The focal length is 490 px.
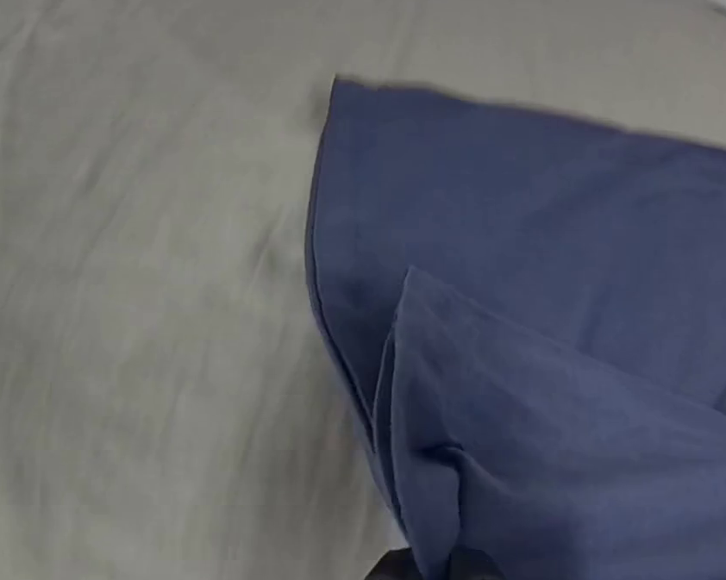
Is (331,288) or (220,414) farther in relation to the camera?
(331,288)

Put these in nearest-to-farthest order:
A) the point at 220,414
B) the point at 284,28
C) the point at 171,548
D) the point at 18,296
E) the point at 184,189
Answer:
the point at 171,548 → the point at 220,414 → the point at 18,296 → the point at 184,189 → the point at 284,28

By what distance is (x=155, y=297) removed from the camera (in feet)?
0.704

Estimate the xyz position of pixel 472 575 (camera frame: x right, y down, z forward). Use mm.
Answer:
(20, 56, 83)

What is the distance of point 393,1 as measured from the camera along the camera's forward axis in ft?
1.394

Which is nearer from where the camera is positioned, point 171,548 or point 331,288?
point 171,548

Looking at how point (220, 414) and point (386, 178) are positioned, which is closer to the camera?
point (220, 414)

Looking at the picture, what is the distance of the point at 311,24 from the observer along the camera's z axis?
381 mm

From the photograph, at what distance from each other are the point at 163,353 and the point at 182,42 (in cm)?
28.4

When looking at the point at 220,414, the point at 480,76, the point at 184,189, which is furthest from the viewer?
the point at 480,76

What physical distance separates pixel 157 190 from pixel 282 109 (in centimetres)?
9.8

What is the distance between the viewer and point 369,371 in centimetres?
19.3

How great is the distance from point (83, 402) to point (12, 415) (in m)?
0.037

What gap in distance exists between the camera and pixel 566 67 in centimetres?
37.9

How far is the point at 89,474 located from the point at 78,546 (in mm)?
29

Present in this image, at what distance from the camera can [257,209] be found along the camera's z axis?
0.249m

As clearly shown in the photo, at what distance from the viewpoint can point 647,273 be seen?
0.731ft

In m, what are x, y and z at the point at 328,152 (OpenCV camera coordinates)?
(-0.021, -0.079, 0.276)

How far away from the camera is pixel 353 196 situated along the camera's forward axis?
0.250 m

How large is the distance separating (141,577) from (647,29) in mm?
714

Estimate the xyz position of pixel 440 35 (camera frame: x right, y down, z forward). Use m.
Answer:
(0.059, -0.221, 0.384)

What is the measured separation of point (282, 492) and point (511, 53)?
38.2 cm

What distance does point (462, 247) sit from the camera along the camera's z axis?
22.9cm
